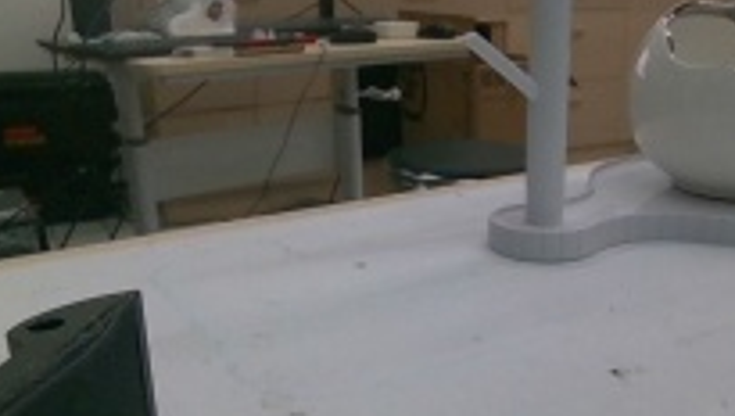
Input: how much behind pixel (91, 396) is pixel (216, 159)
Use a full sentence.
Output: Along the optical axis, pixel (216, 159) is offset behind pixel (91, 396) by 199.0 cm.
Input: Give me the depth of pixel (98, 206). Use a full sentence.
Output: The distance from the camera to pixel (98, 206) comes out to 249.5 cm.
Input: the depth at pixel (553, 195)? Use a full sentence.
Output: The estimated depth of pixel (553, 195) from the camera is 40.0 cm.
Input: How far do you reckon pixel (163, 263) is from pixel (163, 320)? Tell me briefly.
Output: The distance from pixel (163, 263) to pixel (163, 320) is 7.4 cm.
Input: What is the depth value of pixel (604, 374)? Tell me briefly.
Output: The depth of pixel (604, 374) is 27.2 cm.
